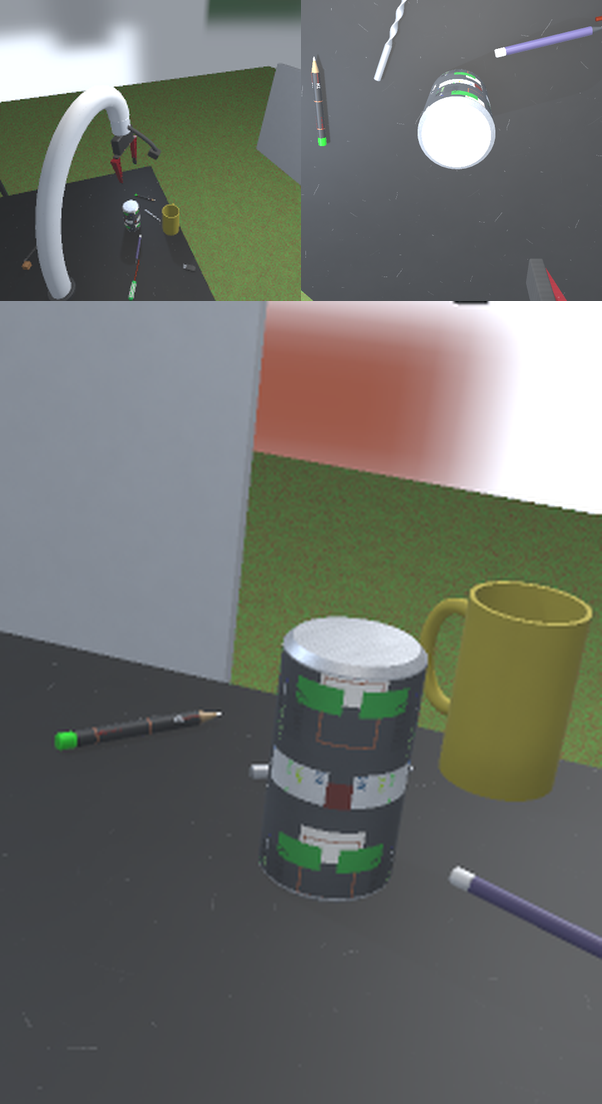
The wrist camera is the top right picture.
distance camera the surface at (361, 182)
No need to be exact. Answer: approx. 45 centimetres
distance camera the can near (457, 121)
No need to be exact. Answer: approx. 28 centimetres
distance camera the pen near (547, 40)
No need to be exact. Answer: approx. 36 centimetres
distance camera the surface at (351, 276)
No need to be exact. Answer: approx. 52 centimetres
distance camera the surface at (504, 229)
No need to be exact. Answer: approx. 47 centimetres
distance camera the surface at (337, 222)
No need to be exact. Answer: approx. 48 centimetres
